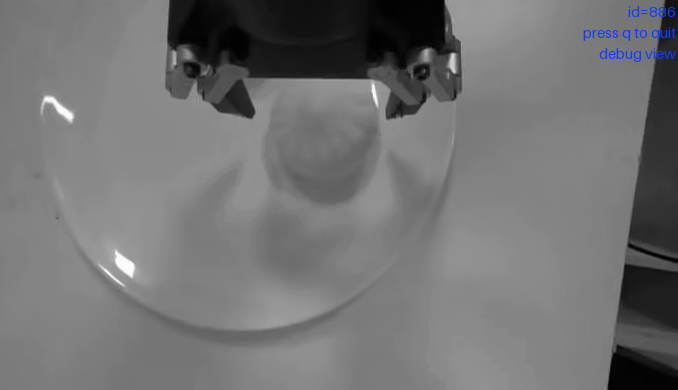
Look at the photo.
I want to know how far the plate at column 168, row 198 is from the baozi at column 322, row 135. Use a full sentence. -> The distance separating the plate at column 168, row 198 and the baozi at column 322, row 135 is roughly 5.3 inches.
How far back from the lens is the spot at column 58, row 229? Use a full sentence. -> The spot at column 58, row 229 is at a depth of 11.5 inches.
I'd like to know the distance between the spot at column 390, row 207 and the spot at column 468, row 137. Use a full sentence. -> Taking depth into account, the spot at column 390, row 207 and the spot at column 468, row 137 are 3.1 inches apart.
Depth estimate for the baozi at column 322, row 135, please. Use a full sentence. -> Relative to the camera, the baozi at column 322, row 135 sits at a depth of 10.5 inches.
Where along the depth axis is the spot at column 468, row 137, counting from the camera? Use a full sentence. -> The spot at column 468, row 137 has a depth from the camera of 10.2 inches.
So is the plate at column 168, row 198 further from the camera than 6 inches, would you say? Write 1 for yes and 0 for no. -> 1
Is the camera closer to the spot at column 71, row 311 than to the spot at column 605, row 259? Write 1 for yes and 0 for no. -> 0
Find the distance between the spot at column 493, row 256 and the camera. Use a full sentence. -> In camera coordinates, the spot at column 493, row 256 has a depth of 10.1 inches.
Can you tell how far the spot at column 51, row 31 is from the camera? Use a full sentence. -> The spot at column 51, row 31 appears at a camera distance of 11.7 inches.
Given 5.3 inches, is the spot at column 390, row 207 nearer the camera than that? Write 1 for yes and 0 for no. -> 0
